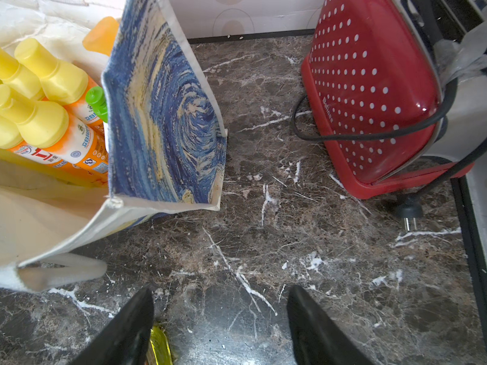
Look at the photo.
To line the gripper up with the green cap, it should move 0.14 m left and 0.06 m up.
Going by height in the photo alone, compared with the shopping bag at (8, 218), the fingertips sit lower.
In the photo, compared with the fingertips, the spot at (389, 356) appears lower.
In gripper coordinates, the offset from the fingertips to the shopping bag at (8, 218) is 0.22 m left, 0.04 m down and 0.11 m forward.
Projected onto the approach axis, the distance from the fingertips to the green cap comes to 0.18 m.
